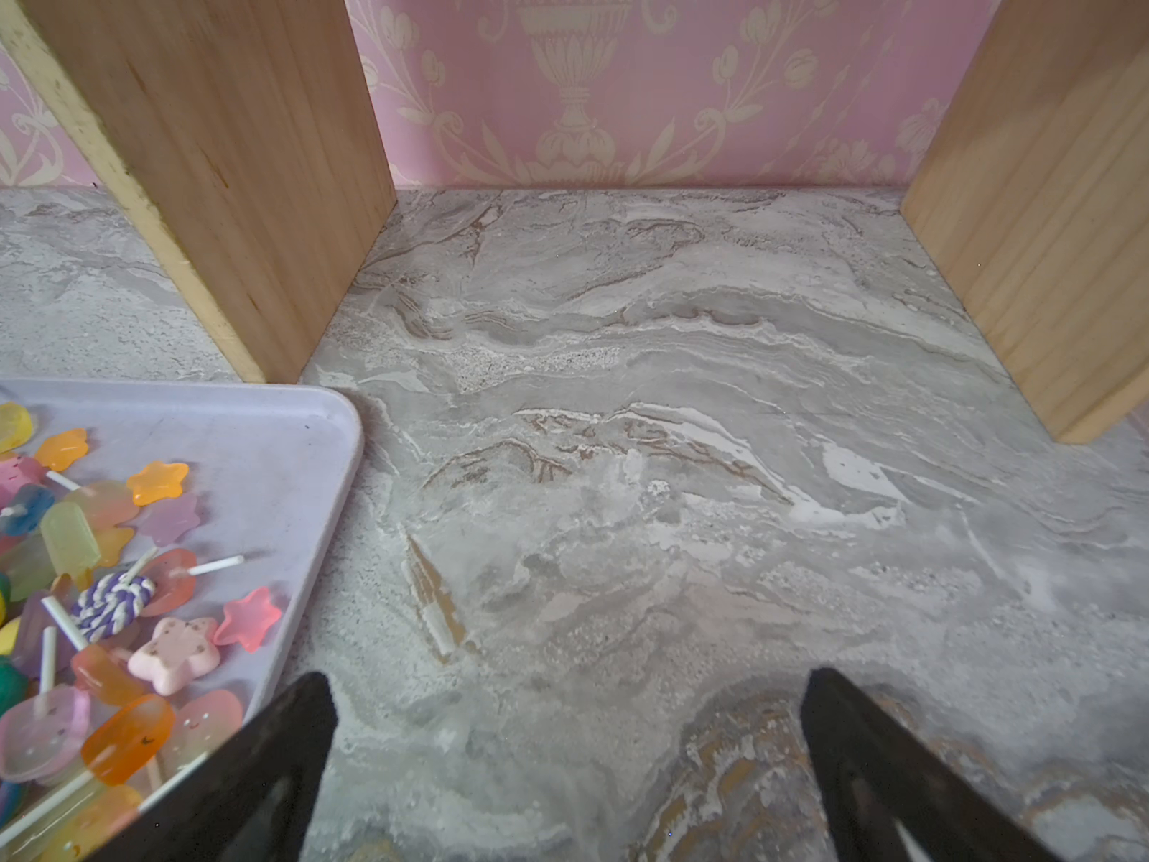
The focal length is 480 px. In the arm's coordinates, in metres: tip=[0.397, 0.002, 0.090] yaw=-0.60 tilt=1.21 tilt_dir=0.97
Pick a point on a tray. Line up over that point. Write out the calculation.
Tray: at (271, 444)
Spot straight below the gripper: (567, 773)
Error right in the image: about -0.139 m
Error up in the image: about 0.120 m
Image right, in the arm's axes = (cos(yaw), sin(yaw)) = (cos(-0.60), sin(-0.60)) = (0.825, -0.565)
Image up, in the arm's axes = (-sin(yaw), cos(yaw)) = (0.565, 0.825)
Move = error right * image right + error up * image up = -0.139 * (0.825, -0.565) + 0.120 * (0.565, 0.825) = (-0.047, 0.178) m
Target = tip + move = (0.397, 0.002) + (-0.047, 0.178) = (0.350, 0.180) m
Distance to move = sqrt((-0.047)^2 + 0.178^2) = 0.184 m
Already lined up (within 0.02 m)? 0.184 >= 0.02, so no
